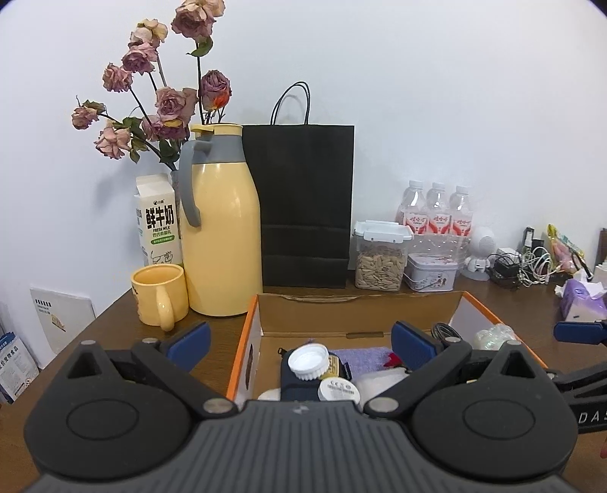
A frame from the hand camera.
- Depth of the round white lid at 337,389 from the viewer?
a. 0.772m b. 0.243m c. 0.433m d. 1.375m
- b.
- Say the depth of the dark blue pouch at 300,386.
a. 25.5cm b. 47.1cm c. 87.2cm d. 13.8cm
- a.
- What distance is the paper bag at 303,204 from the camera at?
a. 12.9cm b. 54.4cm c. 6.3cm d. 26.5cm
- b.
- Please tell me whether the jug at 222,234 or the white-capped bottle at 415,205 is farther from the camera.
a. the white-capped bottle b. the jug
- a.
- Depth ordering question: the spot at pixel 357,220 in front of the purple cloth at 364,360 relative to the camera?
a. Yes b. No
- b.
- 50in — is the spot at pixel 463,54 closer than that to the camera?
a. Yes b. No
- a.
